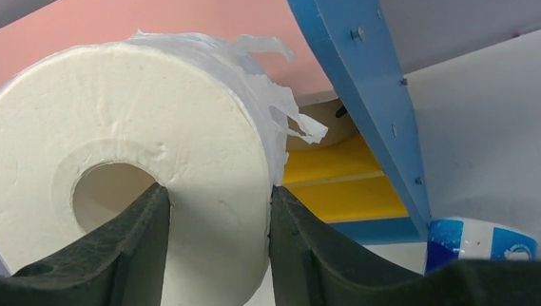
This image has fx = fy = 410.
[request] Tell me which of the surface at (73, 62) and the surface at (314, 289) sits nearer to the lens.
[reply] the surface at (314, 289)
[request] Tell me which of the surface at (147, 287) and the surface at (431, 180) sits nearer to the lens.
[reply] the surface at (147, 287)
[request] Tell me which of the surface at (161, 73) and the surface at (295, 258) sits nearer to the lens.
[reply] the surface at (295, 258)
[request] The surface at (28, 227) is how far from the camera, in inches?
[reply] 5.5 inches
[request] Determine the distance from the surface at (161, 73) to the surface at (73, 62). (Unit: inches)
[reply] 1.1 inches
